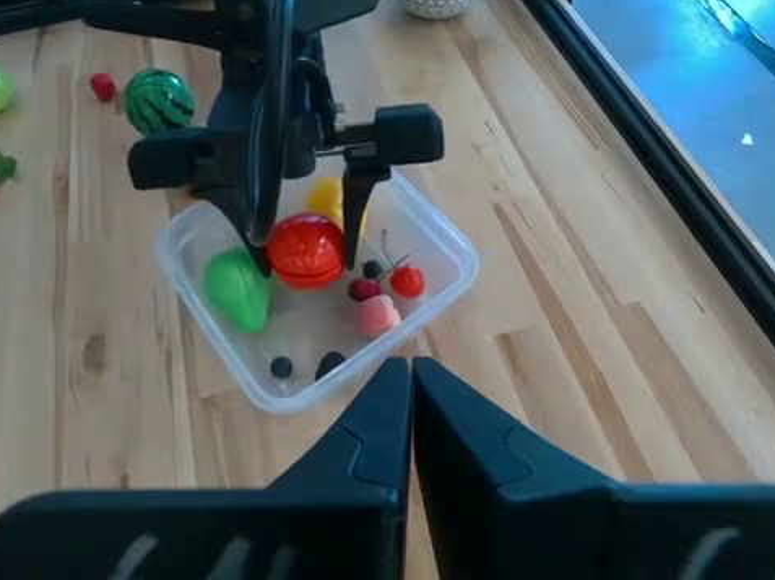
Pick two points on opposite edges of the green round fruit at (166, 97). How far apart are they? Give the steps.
Real span: about 5.5 cm
Endpoints: (126, 106), (190, 92)
Span in the image = sqrt((190 - 126)^2 + (106 - 92)^2) = 66 px
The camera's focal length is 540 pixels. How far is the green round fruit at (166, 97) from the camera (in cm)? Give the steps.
Depth = focal length * real span / span in the image = 540 * 5.5 / 66 = 45.0 cm
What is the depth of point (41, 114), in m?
0.519
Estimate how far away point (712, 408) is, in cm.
35.4
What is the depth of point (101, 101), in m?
0.524
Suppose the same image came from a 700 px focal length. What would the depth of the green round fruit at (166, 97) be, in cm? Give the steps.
Depth = focal length * real span / span in the image = 700 * 5.5 / 66 = 58.3 cm
